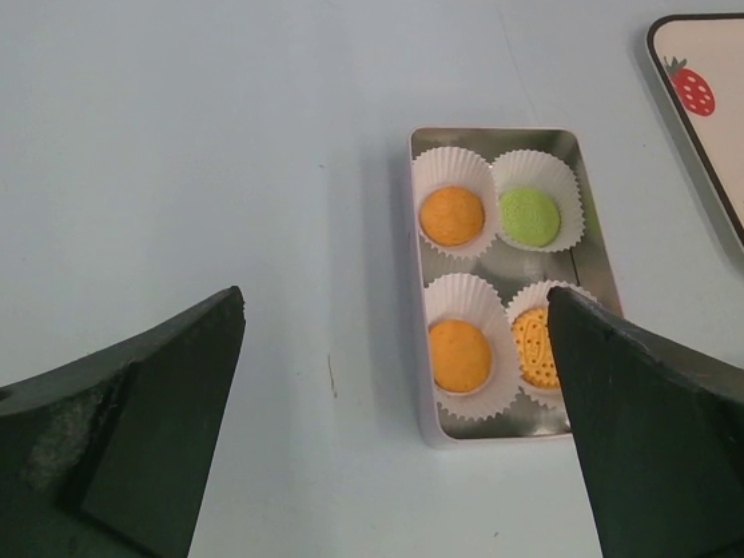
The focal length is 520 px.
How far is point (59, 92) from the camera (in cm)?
36.9
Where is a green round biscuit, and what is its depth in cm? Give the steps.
Position in the image: (530, 211)
Edge pixels: (501, 216), (559, 216)
Span in the image = 559 − 501 = 58 px
Actual span ≈ 4.0 cm
Depth = focal length × actual span ÷ span in the image = 520 × 4.0 ÷ 58 = 35.9 cm
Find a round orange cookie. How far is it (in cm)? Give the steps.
Position in the image: (462, 357)
Edge pixels: (460, 321), (460, 391)
Span in the image = 391 − 321 = 70 px
Actual span ≈ 4.2 cm
Depth = focal length × actual span ÷ span in the image = 520 × 4.2 ÷ 70 = 31.2 cm
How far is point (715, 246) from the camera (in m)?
0.375
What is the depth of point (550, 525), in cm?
28.4
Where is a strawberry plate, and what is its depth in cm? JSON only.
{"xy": [732, 71], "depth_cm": 45.1}
